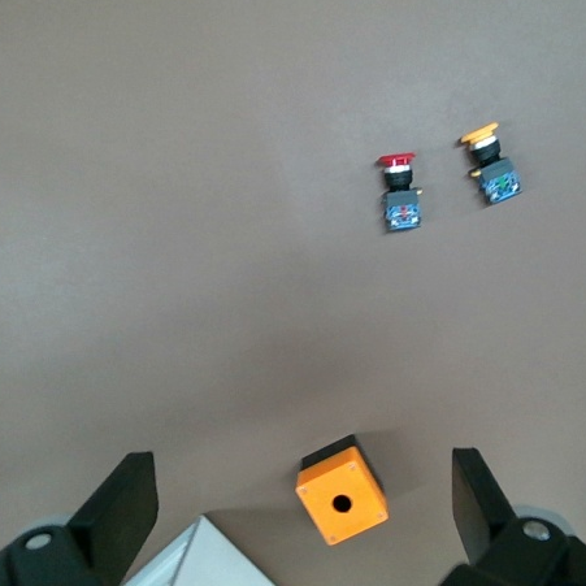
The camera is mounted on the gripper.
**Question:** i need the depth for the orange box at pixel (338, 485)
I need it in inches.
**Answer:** ~20.8 in

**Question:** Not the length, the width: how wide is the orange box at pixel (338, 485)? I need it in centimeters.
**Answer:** ~8.0 cm

